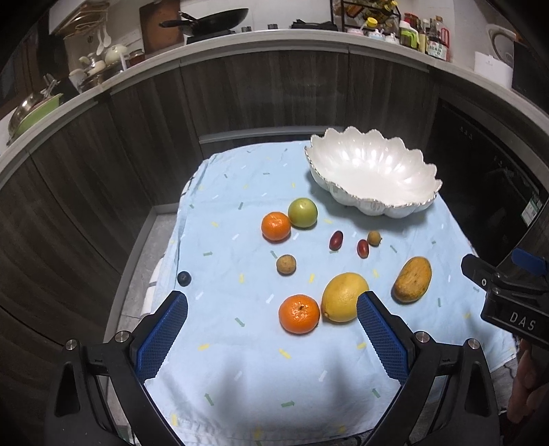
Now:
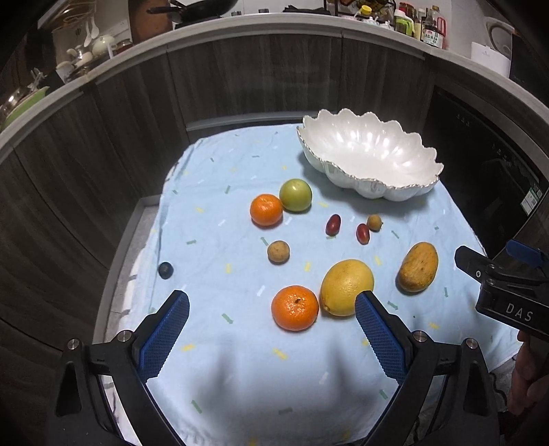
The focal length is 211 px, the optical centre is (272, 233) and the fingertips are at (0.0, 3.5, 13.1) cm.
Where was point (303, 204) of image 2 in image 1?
[309, 221]
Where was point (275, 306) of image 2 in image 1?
[282, 312]
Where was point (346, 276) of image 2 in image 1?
[344, 287]
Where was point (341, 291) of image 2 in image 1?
[339, 299]
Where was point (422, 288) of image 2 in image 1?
[415, 298]
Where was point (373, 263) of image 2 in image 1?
[371, 276]
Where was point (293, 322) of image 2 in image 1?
[297, 326]
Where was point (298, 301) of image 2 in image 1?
[301, 308]
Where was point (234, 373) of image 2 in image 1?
[243, 370]
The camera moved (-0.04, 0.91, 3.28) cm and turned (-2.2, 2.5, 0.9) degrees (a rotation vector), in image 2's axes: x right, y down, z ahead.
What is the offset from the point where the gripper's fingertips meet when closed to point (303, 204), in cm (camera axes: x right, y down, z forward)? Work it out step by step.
In image 1: (309, 221)
Lens distortion: small
Without the rotation = (309, 221) rotated by (2.2, -2.5, -0.9) degrees = (299, 212)
Shift in y = 212 - 204 = 8 px, too small to triangulate
Estimated depth: about 29.2 cm
Right of the camera = (x - centre x) * depth / focal length = (303 - 272) * 29.2 / 211 = 4.3 cm
Down from the camera = (y - centre y) * depth / focal length = (204 - 233) * 29.2 / 211 = -4.0 cm
From the fingertips = (right, down, depth) - fingertips = (4.3, -4.0, 29.2) - (0.0, 3.5, 13.1) = (4.3, -7.5, 16.1) cm
Is that point where the fingertips would close? no
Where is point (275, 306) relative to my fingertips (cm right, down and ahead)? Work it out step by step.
In image 1: (282, 312)
Lens distortion: small
Without the rotation = (282, 312) rotated by (2.2, -2.5, -0.9) degrees = (274, 303)
Shift in y = 303 - 306 = -3 px, too small to triangulate
Estimated depth: about 19.3 cm
Right of the camera: about 0.4 cm
Down from the camera: about 6.9 cm
From the fingertips = (right, down, depth) - fingertips = (0.4, 6.9, 19.3) - (0.0, 3.5, 13.1) = (0.4, 3.4, 6.2) cm
Is that point where the fingertips would close? no
